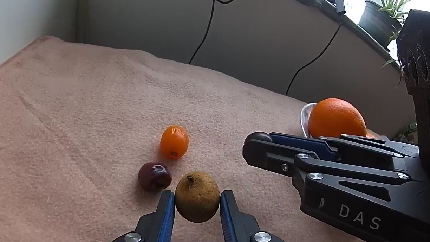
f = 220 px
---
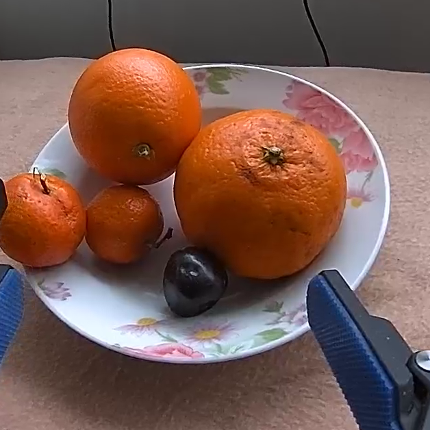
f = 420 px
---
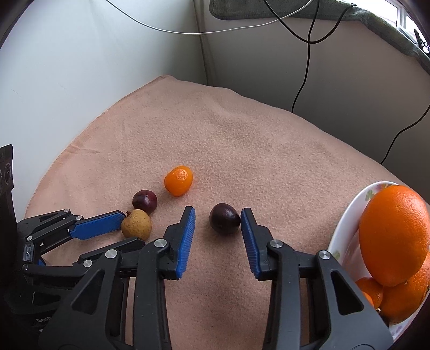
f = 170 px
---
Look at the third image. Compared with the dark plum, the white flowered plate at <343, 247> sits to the right in the photo.
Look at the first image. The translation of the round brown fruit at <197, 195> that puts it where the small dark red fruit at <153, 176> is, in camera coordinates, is 3.0 cm left, 0.4 cm up and 3.4 cm forward.
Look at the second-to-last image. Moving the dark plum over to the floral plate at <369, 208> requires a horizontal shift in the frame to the right.
